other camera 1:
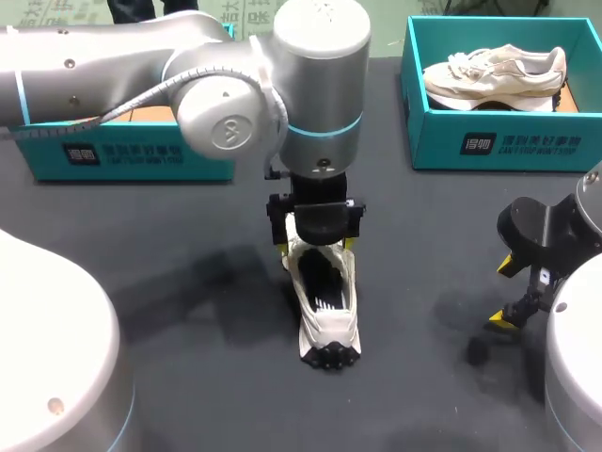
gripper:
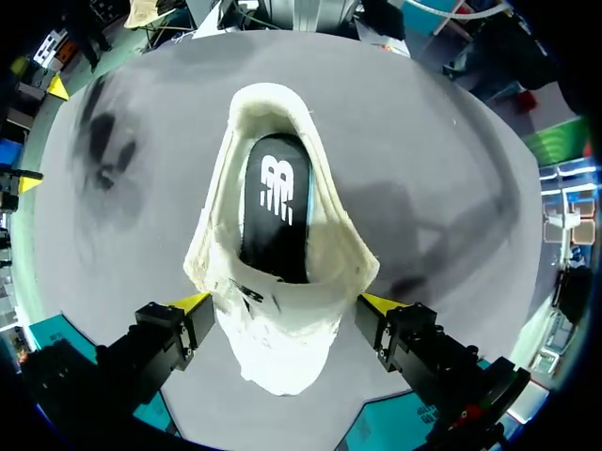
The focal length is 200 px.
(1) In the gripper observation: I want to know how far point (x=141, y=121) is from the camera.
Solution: 7.9 inches.
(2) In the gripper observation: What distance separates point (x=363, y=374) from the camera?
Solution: 8.4 inches.
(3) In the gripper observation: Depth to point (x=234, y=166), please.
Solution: 5.4 inches.
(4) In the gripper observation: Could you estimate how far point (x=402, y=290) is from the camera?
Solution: 8.5 inches.
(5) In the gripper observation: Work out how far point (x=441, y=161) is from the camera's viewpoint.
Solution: 8.6 inches.
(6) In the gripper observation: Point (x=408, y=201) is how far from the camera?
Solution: 8.5 inches.
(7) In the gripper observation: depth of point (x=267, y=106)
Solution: 4.1 inches.
